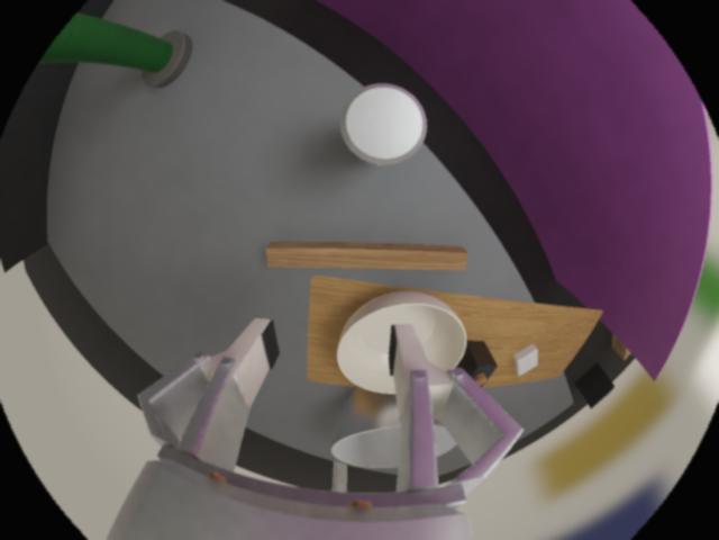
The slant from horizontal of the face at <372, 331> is 0°.
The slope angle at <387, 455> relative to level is 85°.
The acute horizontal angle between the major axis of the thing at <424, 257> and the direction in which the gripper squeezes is 1°.
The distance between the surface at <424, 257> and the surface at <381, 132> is 182 millimetres.
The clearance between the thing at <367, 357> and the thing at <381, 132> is 149 millimetres.
